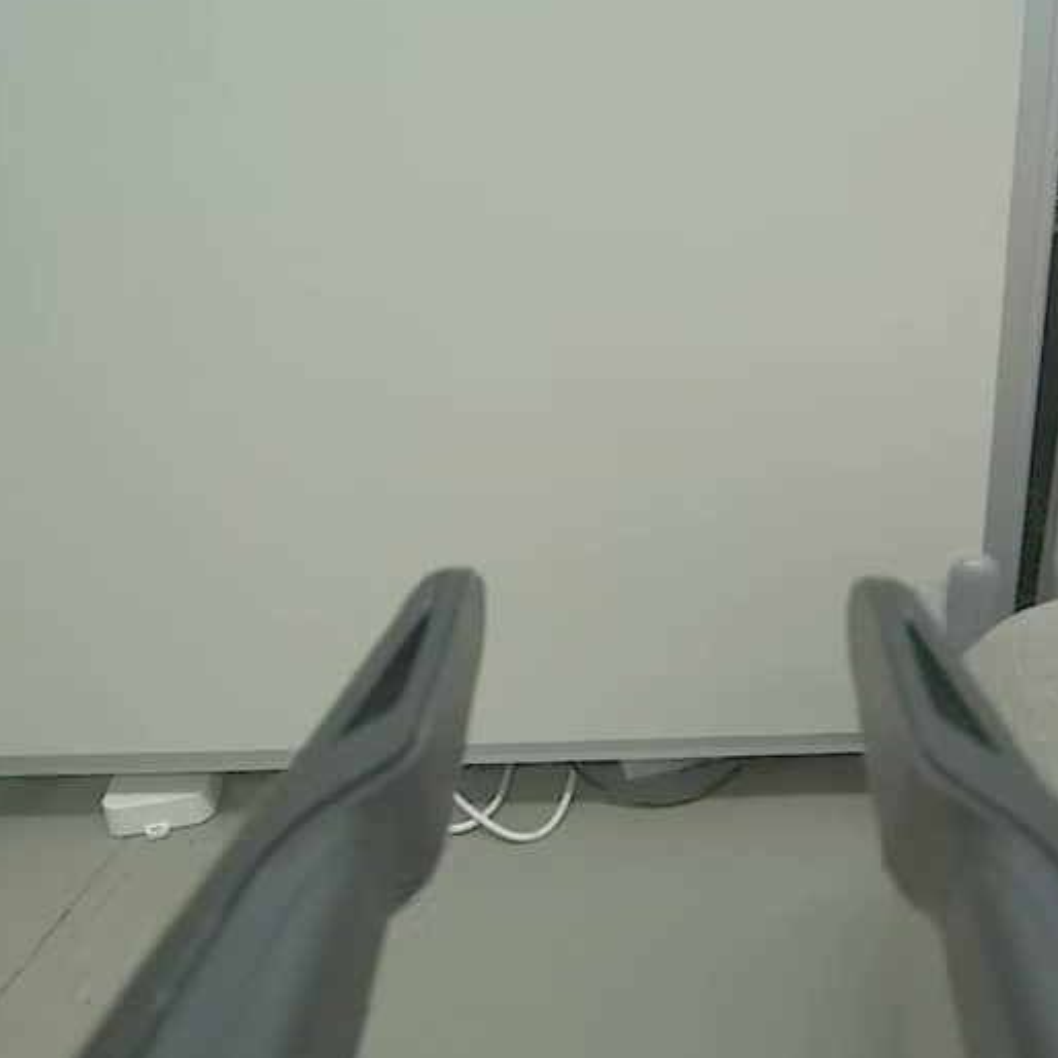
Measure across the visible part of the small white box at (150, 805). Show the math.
Physical size ≈ 9.7 cm
Edges: (103, 805), (215, 805)
Apparent size = 215 - 103 = 112 px
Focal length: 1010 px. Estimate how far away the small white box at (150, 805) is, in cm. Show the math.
Depth = focal length × physical size / apparent size = 1010 × 9.7 / 112 = 87.5 cm
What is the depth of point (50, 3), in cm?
62.6
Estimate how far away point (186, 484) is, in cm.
76.6
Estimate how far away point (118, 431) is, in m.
0.749
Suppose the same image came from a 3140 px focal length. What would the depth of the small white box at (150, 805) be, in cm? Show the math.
Depth = focal length × physical size / apparent size = 3140 × 9.7 / 112 = 271.9 cm
